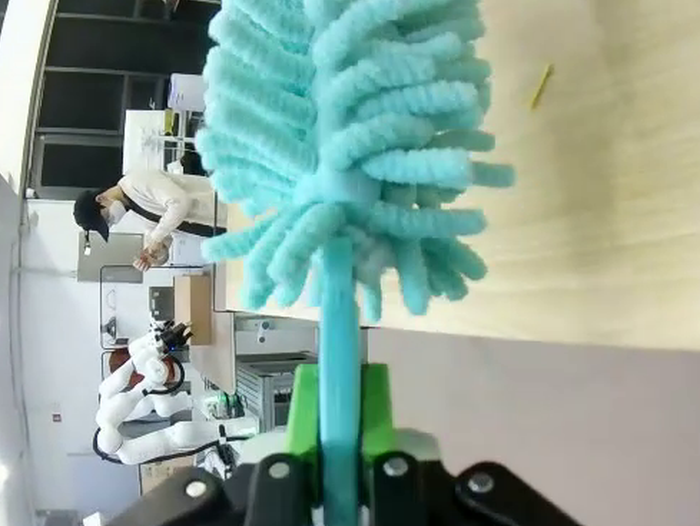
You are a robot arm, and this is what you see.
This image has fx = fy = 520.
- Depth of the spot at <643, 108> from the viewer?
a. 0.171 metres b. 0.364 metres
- a. 0.171 metres
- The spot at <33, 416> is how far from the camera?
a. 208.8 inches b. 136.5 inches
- a. 208.8 inches
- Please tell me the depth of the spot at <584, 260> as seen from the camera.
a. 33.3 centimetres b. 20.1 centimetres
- b. 20.1 centimetres
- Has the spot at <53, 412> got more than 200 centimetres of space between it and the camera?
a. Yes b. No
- a. Yes
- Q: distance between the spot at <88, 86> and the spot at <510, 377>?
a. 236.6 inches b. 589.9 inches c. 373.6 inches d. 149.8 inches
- a. 236.6 inches
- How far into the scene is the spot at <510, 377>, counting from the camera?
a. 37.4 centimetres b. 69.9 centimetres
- b. 69.9 centimetres
